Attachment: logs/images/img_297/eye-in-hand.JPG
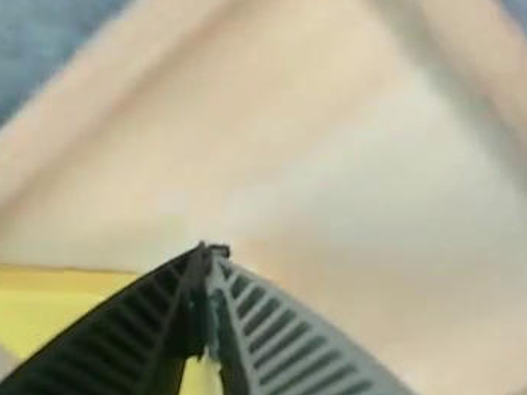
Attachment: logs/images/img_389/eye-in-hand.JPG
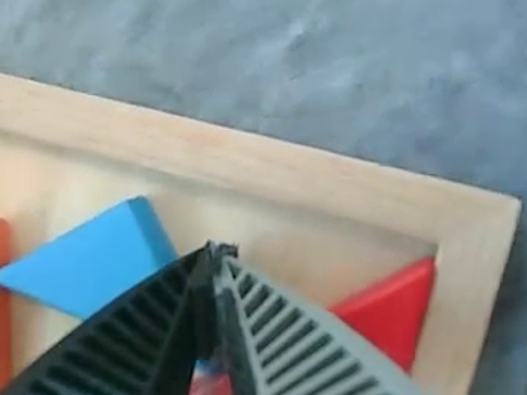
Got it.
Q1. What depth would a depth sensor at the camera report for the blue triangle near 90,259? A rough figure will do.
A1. Approximately 6 in.

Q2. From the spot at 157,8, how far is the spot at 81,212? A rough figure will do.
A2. Roughly 2 in.

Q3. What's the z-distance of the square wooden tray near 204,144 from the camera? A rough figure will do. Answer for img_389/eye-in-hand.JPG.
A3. The camera is 6 in from the square wooden tray near 204,144.

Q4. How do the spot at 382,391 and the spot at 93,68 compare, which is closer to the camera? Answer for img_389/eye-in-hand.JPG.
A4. That would be the spot at 382,391.

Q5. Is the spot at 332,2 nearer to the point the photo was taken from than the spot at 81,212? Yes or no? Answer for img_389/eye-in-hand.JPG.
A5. Yes.

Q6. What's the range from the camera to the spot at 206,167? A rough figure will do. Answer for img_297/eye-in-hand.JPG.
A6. Close to 5 in.

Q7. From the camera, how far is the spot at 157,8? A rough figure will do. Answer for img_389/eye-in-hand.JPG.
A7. Its depth is about 6 in.

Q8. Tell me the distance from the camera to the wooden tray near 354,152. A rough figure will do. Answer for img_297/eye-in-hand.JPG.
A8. Somewhere near 5 in.

